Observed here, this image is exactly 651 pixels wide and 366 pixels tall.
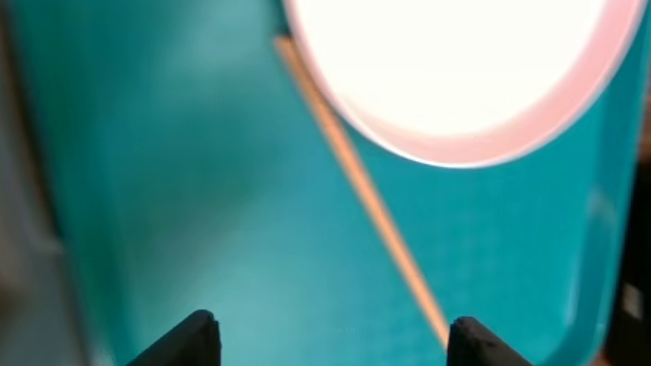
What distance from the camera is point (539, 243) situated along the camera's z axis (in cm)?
29.0

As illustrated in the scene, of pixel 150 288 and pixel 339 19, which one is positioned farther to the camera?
pixel 150 288

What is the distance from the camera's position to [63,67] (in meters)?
0.177

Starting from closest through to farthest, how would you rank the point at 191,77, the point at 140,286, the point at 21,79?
1. the point at 21,79
2. the point at 191,77
3. the point at 140,286

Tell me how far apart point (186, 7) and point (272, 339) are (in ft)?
0.546

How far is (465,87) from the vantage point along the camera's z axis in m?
0.228

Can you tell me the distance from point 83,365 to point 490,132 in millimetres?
217

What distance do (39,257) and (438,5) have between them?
0.202m

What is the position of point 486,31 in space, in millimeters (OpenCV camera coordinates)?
(77, -73, 223)

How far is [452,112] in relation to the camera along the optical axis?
229 millimetres

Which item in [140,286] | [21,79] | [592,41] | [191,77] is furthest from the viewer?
[592,41]

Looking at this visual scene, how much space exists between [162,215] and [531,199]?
205 millimetres

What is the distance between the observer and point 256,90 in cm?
20.5

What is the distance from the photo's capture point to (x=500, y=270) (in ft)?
0.940

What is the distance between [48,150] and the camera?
0.180m

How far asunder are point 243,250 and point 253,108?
6.9cm

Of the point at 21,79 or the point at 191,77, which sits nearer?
the point at 21,79

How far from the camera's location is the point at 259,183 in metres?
0.219

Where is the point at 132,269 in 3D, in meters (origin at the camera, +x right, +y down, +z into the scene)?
(-0.086, 0.039, 0.214)

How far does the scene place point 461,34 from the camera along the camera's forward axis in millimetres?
219

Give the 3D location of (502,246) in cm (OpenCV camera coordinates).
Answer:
(10.5, 3.8, 28.0)

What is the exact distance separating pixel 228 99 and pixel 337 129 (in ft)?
0.168

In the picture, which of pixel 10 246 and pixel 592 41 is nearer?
pixel 10 246
